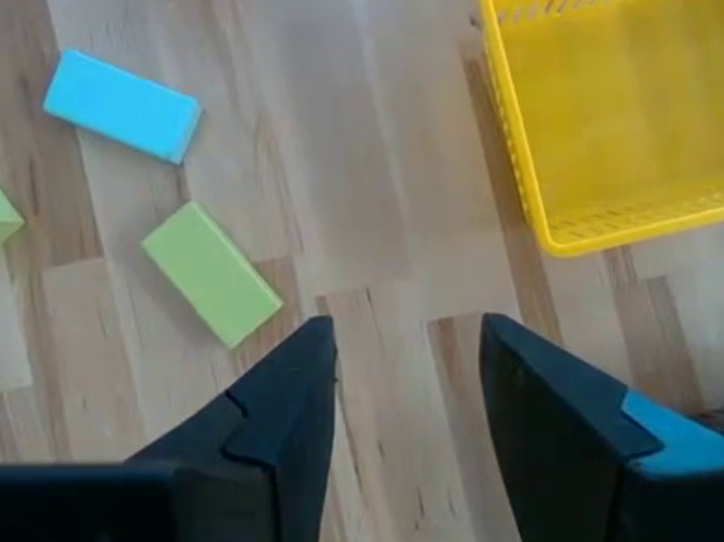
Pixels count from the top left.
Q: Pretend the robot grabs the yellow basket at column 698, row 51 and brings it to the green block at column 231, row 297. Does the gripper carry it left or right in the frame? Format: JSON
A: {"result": "left"}
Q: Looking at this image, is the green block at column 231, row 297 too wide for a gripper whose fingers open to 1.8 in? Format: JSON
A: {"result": false}
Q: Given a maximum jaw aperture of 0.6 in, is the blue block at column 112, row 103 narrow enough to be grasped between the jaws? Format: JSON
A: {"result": false}
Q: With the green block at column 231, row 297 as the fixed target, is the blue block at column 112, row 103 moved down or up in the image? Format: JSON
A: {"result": "down"}
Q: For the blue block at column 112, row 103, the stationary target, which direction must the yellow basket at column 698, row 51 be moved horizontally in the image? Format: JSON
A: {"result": "left"}
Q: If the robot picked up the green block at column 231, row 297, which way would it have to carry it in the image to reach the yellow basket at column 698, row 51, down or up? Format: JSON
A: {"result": "up"}
